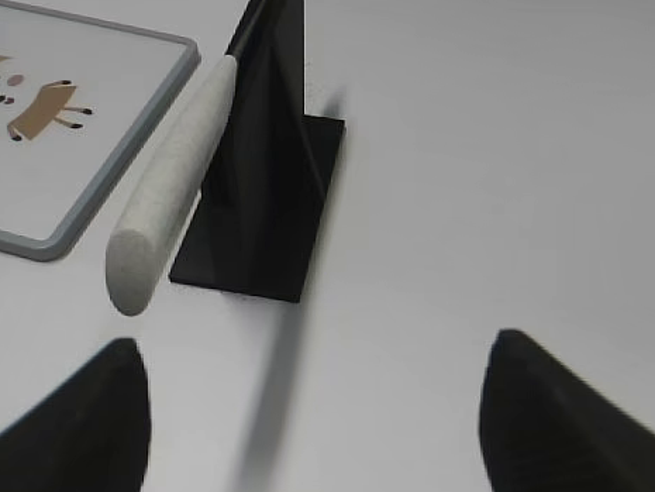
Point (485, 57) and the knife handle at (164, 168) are 36.5 cm apart.
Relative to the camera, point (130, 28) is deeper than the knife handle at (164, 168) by 30.6 cm.
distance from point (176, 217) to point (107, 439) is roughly 16.1 cm
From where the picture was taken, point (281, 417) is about 35.4 cm away.
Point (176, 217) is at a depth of 25.1 cm.
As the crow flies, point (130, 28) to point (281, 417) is 35.9 cm.
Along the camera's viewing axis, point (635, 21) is 57.6 cm out.
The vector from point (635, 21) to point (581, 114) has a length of 13.6 cm.
